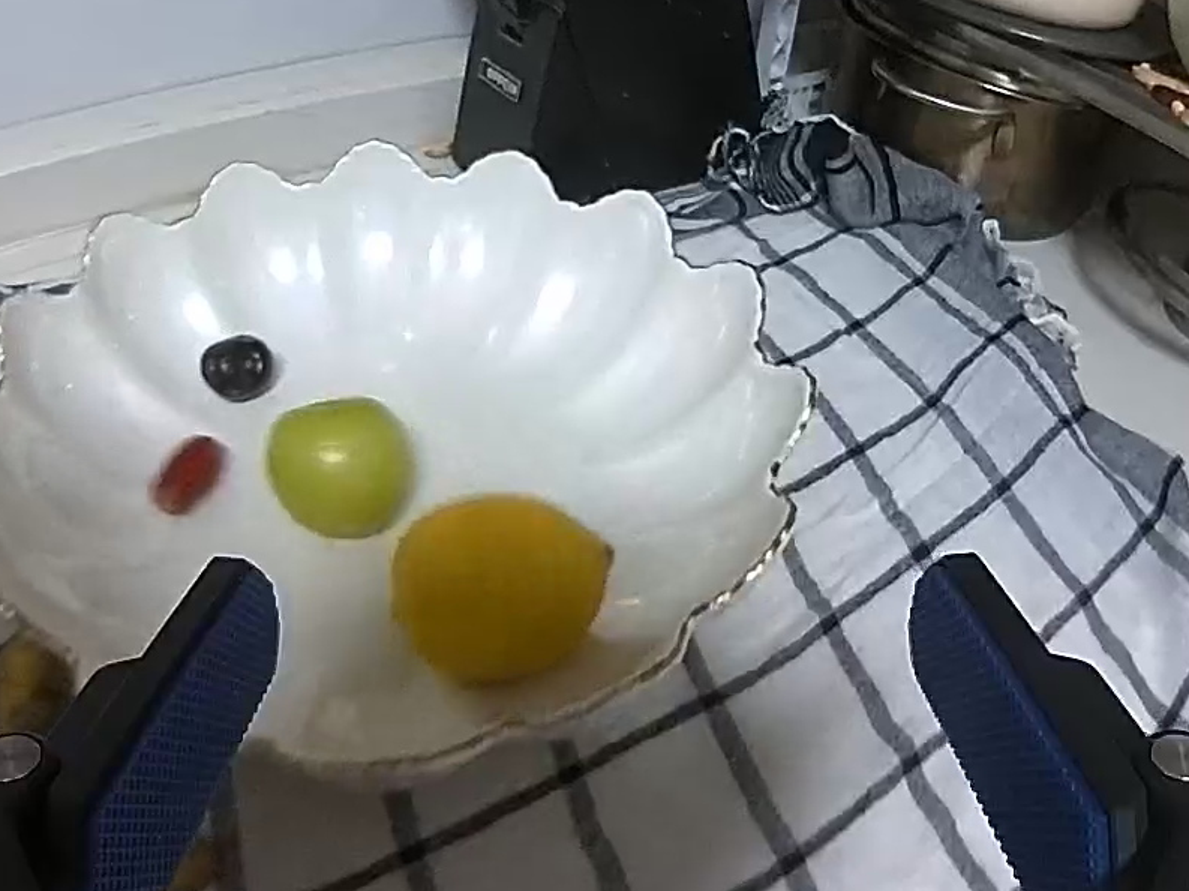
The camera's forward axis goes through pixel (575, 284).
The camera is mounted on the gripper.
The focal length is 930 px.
### Estimate the offset from the camera to the lemon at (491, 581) in millimetres, expressed along x right, y down, z forward.
[-29, 77, 254]

